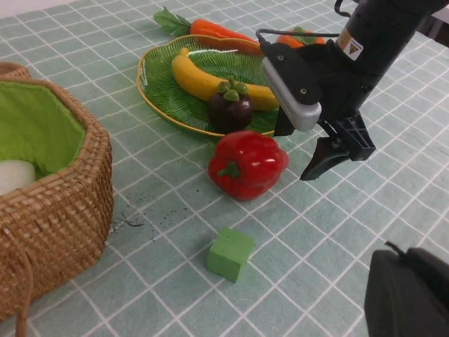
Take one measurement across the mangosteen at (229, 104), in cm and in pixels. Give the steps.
Physical size ≈ 5.8 cm
Edges: (208, 110), (250, 99)
Size in pixels = √((250 - 208)² + (110 - 99)²) = 43 px
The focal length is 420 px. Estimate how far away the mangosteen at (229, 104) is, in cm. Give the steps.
Distance from the camera = focal length · physical size / size in pixels = 420 · 5.8 / 43 = 56.7 cm
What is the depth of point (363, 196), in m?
0.557
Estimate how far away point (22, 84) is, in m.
0.396
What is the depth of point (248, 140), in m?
0.467
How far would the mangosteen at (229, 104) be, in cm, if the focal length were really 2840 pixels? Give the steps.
Distance from the camera = focal length · physical size / size in pixels = 2840 · 5.8 / 43 = 383.1 cm
